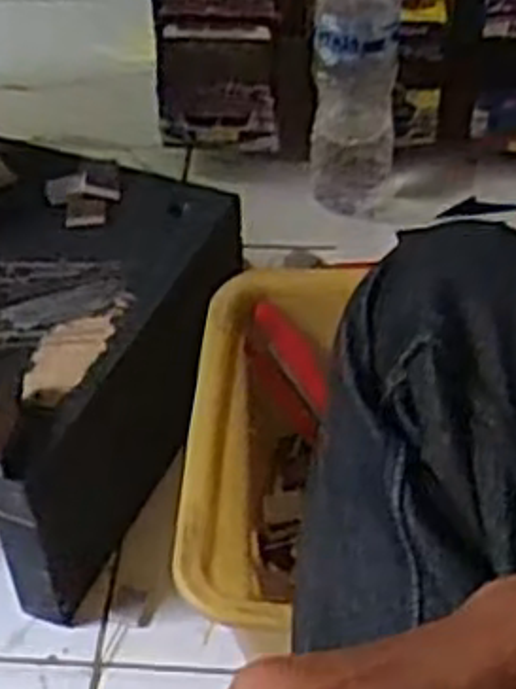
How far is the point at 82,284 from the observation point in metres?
0.765

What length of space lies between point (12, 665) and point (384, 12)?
538 millimetres

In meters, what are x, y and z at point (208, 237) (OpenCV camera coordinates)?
(-0.031, -0.067, 0.796)

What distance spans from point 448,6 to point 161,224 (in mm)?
329

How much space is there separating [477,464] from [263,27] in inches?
23.93

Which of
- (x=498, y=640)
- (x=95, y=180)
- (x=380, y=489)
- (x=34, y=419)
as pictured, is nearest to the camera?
(x=498, y=640)

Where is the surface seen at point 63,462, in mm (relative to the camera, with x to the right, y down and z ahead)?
(-114, 69, 712)

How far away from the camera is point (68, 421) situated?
2.321 ft

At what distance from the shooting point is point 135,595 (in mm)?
742

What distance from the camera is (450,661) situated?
33.8 cm

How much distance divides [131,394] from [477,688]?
0.441 meters

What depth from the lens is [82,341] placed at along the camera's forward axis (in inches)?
28.60

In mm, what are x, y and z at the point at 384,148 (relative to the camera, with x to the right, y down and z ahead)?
(101, -153, 1008)

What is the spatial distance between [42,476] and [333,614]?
0.210 m

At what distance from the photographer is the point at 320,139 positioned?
984 millimetres

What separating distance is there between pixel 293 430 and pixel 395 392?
0.273 meters

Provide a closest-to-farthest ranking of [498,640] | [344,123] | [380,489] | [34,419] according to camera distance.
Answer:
[498,640]
[380,489]
[34,419]
[344,123]

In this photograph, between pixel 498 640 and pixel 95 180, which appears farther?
pixel 95 180

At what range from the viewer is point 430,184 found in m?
1.024

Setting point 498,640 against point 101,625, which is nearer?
point 498,640

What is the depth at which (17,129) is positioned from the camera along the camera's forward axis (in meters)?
1.148

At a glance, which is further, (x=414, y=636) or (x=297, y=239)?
(x=297, y=239)

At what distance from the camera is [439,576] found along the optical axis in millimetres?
502
